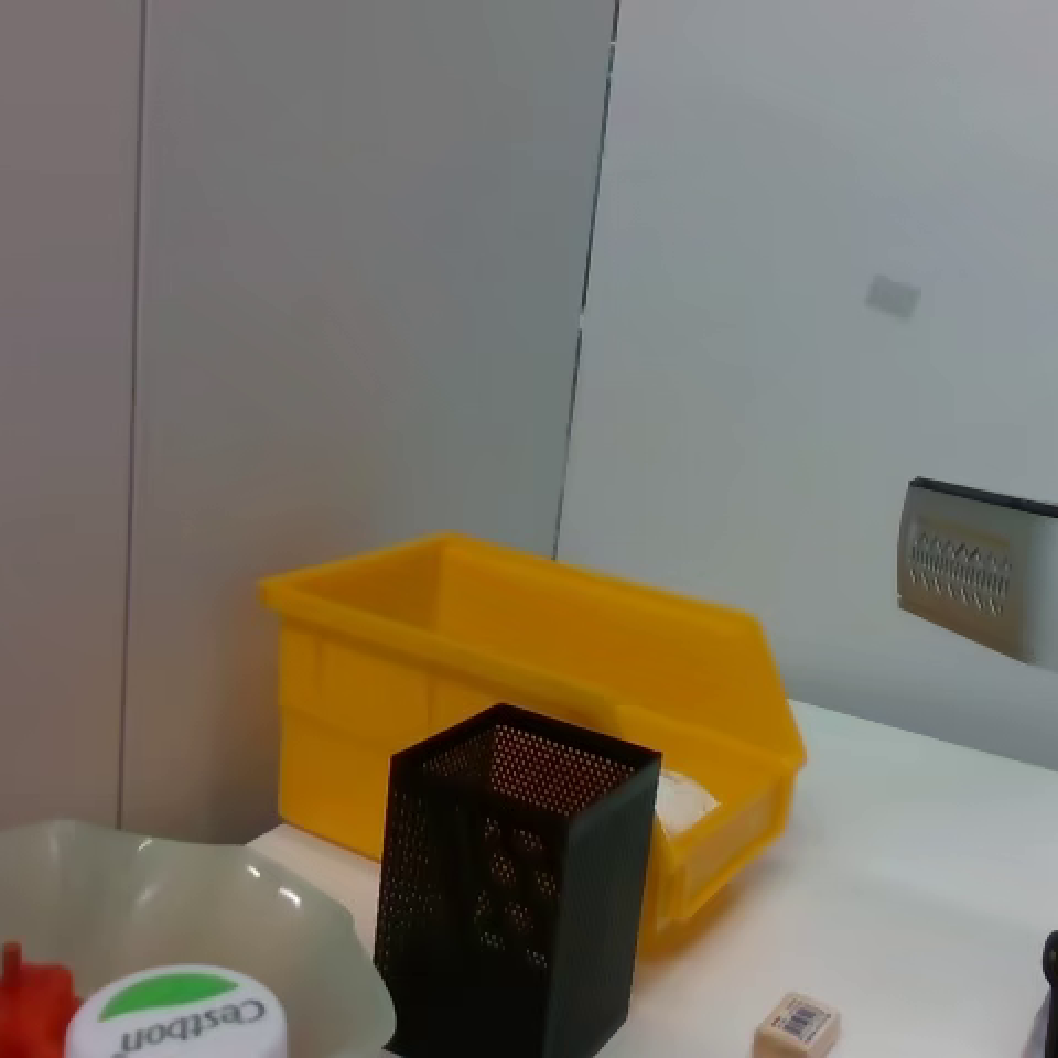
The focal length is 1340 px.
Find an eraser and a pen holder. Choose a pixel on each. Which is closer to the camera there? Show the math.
Eraser: at (794, 1023), depth ≈ 50.2 cm
Pen holder: at (505, 904), depth ≈ 44.2 cm
Compare the depths: 44.2 < 50.2
Closer: pen holder
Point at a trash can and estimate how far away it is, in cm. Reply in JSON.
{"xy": [536, 704], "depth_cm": 53.0}
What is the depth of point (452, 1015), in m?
0.461
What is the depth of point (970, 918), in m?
0.619
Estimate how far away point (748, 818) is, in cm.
58.0
